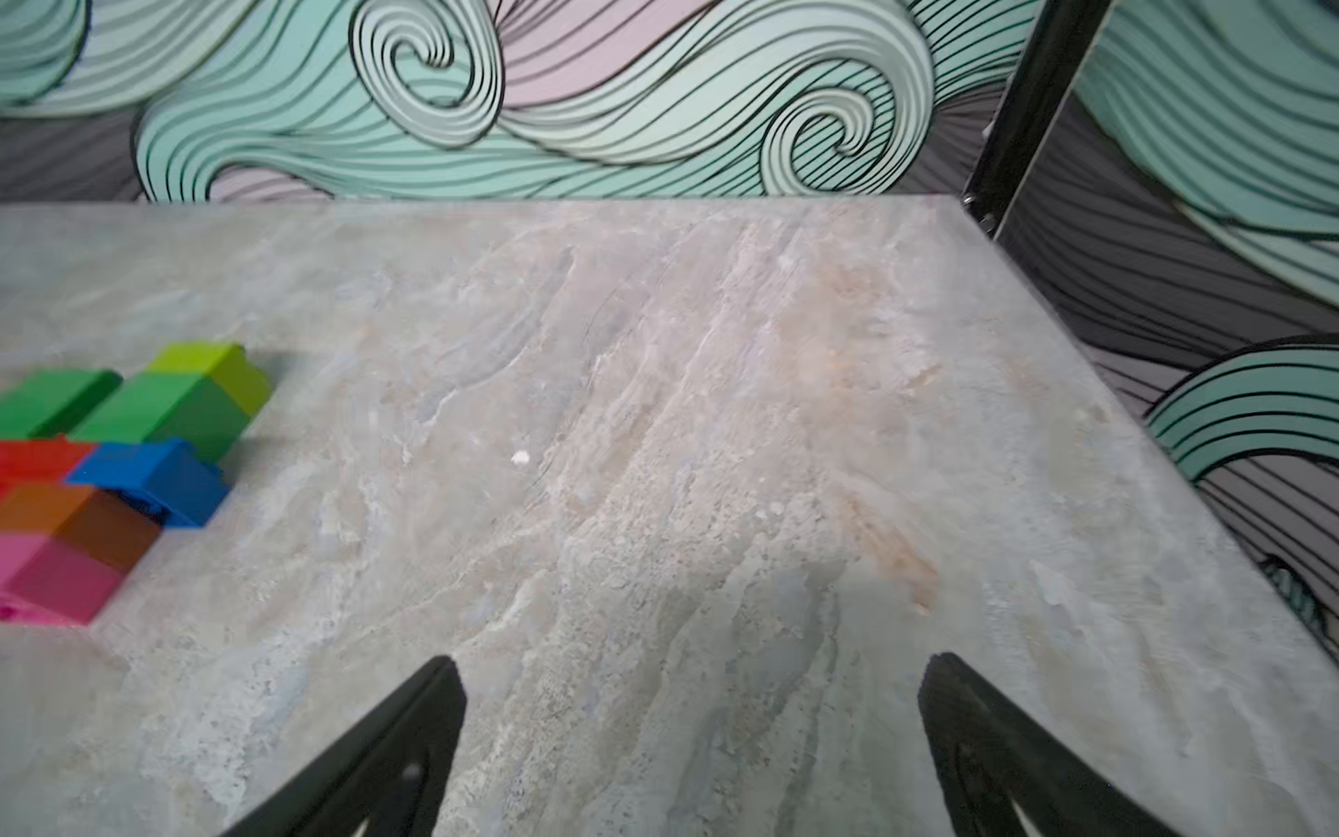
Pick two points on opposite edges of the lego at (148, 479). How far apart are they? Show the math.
Actual span ≈ 3.1 cm
Edge pixels: (136, 509), (165, 442)
Span in pixels = √((165 - 136)² + (509 - 442)²) = 73 px
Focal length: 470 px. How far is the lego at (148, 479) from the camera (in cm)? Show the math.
Depth = focal length × actual span / span in pixels = 470 × 3.1 / 73 = 20.0 cm
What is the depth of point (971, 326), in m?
0.300
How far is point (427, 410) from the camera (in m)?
0.249
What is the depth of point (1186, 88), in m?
0.286
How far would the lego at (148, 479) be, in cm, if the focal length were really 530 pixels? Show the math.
Depth = focal length × actual span / span in pixels = 530 × 3.1 / 73 = 22.5 cm
